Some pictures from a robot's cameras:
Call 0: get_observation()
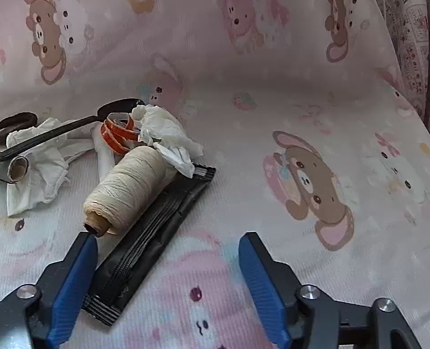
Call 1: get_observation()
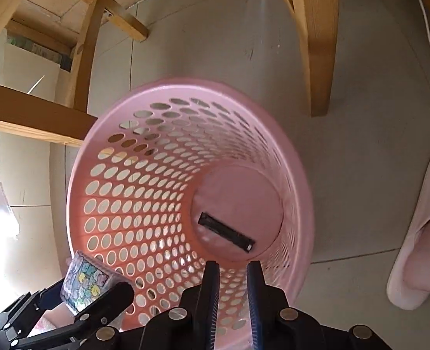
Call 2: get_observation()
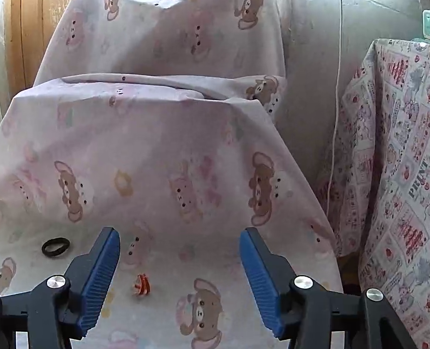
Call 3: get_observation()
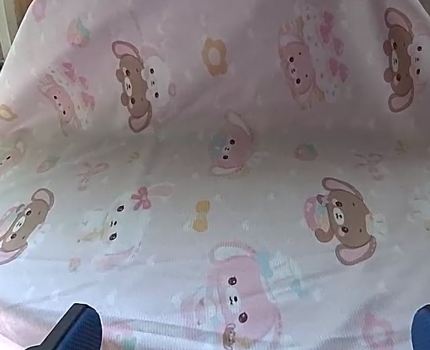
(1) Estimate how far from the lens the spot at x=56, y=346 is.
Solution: 82 mm
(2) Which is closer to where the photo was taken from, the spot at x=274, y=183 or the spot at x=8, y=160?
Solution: The spot at x=274, y=183
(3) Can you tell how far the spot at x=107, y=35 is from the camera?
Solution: 346 mm
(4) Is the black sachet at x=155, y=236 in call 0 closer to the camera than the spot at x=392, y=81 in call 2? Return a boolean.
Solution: True
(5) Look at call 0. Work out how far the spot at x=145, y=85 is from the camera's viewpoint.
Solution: 230 mm
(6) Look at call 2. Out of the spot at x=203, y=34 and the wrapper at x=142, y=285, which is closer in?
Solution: The wrapper at x=142, y=285
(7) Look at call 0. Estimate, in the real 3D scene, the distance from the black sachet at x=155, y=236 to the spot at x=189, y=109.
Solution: 121 mm
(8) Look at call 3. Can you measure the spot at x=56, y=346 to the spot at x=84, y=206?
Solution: 238 mm
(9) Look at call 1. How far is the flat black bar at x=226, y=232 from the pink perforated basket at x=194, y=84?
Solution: 259 mm
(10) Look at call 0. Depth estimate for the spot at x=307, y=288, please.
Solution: 81 mm
